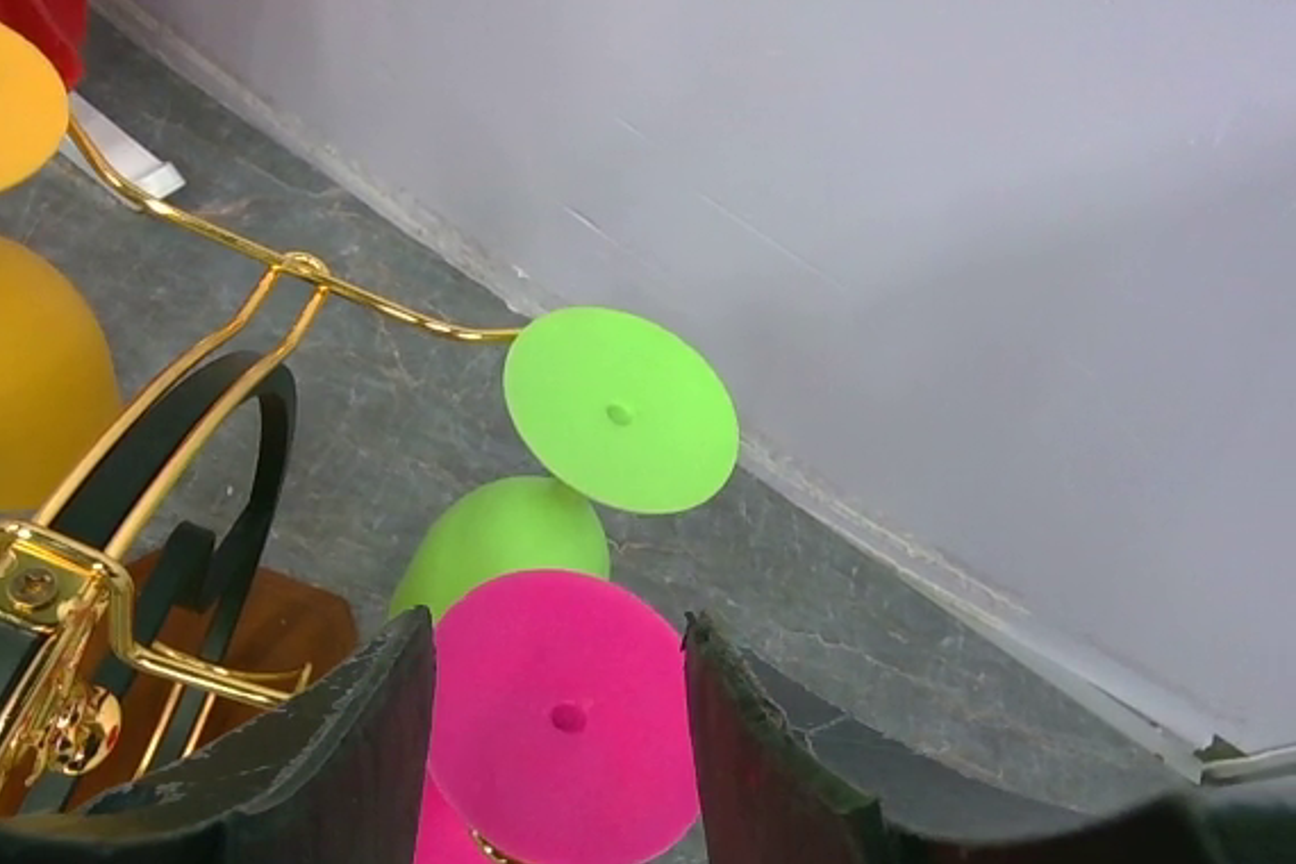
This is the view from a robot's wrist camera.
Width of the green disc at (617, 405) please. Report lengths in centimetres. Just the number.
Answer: 7.6
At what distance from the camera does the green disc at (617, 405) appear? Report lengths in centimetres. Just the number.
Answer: 27.0
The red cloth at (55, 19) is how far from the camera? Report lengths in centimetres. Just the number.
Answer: 44.6
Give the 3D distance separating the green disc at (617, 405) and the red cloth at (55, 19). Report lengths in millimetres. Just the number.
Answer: 395
